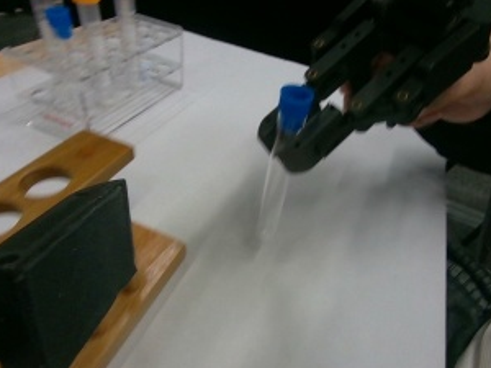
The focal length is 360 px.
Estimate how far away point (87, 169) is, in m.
0.186
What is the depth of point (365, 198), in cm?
33.2
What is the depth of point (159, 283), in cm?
22.5
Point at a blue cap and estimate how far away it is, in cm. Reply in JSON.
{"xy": [297, 98], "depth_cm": 18.3}
